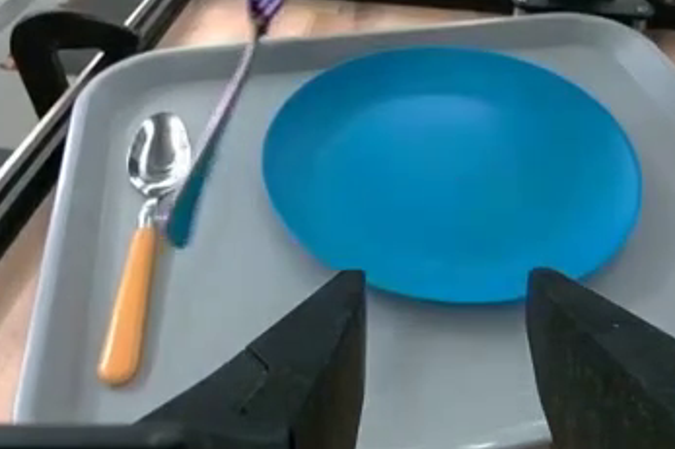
Test item: indicate whether the spoon at 144,232 is located left or right of the gripper.
a: right
b: left
b
